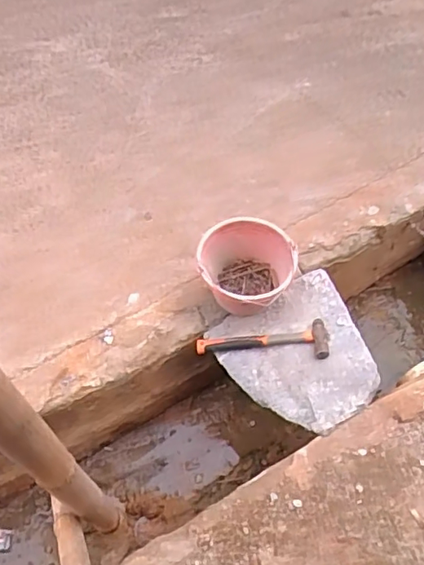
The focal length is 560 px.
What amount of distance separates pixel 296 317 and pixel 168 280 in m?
0.370

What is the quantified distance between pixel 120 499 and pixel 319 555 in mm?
652

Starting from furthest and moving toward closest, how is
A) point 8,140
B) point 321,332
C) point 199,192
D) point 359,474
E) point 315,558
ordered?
point 8,140 → point 199,192 → point 321,332 → point 359,474 → point 315,558

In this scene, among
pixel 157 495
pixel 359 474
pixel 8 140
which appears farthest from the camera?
pixel 8 140

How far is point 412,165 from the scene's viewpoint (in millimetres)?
1868

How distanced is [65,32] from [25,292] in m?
1.356

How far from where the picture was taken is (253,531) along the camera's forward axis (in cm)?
119.1

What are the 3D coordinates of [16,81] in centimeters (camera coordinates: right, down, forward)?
(-76.2, -77.9, 228.7)

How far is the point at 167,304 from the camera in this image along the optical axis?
60.82 inches

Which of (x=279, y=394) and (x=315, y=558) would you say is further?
(x=279, y=394)

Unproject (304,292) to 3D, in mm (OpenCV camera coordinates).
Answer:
(254, 28, 1539)

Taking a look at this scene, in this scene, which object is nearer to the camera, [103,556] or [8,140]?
[103,556]

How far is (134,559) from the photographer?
3.791 ft

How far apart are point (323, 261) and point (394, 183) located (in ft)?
1.286

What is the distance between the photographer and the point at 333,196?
5.803ft

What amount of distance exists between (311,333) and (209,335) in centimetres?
26.8

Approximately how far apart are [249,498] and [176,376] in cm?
43.8

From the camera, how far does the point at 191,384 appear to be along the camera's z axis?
163.1cm

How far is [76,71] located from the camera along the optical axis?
2208 millimetres

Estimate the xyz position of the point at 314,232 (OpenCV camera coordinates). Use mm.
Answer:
(308, -147, 1701)

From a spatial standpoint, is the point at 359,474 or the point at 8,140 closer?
the point at 359,474

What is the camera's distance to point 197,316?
1518mm

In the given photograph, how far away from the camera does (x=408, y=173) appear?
183.8cm
